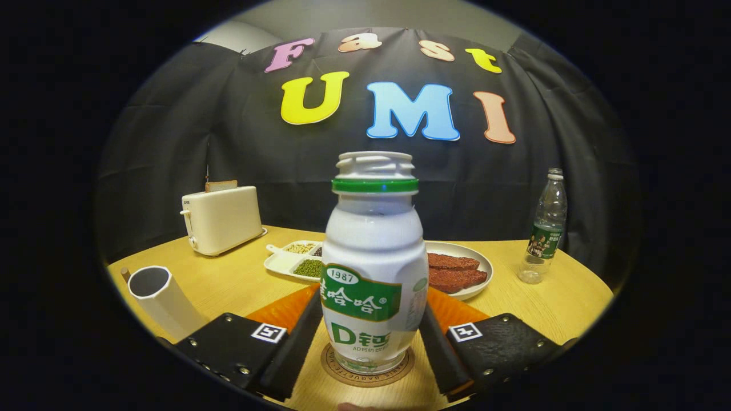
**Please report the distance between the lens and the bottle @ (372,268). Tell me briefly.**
7.3cm from the camera.

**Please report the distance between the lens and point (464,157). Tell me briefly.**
60.4cm from the camera.

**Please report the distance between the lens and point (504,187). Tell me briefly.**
59.4cm from the camera.

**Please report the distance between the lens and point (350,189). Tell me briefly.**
7.8cm from the camera.

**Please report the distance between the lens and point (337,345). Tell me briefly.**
9.4cm from the camera.

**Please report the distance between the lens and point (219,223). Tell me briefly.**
34.8cm from the camera.

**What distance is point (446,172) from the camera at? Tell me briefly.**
Somewhere near 62.3cm.

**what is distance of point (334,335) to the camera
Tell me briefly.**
Its depth is about 9.1cm.

